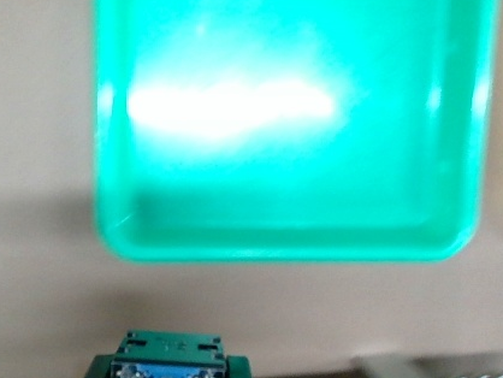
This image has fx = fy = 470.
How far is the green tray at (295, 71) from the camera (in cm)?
30.2
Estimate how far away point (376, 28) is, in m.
0.31
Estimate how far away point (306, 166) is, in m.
0.32
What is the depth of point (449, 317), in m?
0.35
